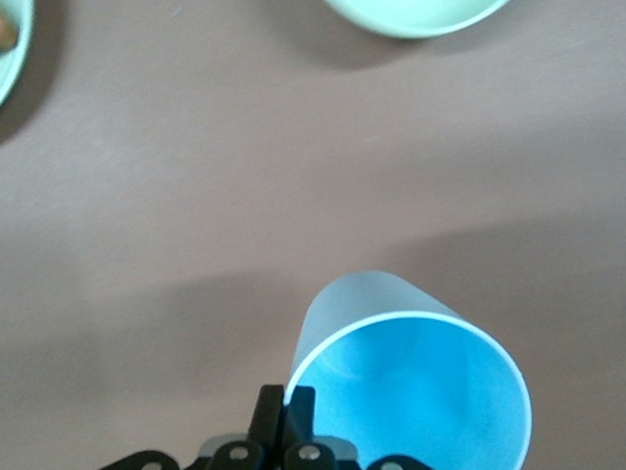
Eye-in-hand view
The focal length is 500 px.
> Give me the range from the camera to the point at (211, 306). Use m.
0.337
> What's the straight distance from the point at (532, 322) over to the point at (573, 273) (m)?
0.045
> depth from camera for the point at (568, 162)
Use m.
0.333
